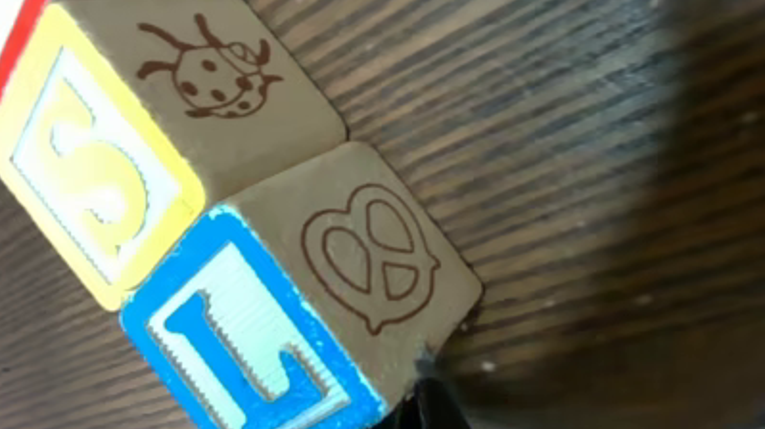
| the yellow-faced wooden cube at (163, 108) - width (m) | 0.029 |
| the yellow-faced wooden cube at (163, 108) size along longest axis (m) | 0.041 |
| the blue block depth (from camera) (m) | 0.073 |
